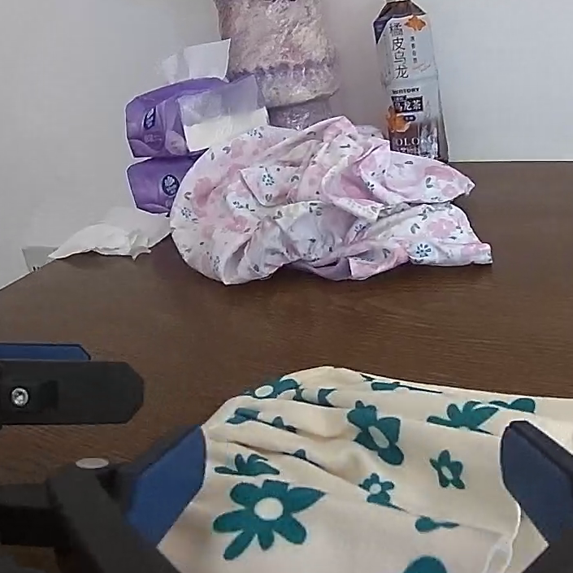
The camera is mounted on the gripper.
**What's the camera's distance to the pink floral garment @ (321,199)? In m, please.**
About 0.407 m.

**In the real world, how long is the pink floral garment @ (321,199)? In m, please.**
About 0.257 m.

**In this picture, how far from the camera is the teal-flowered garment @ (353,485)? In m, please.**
About 0.175 m.

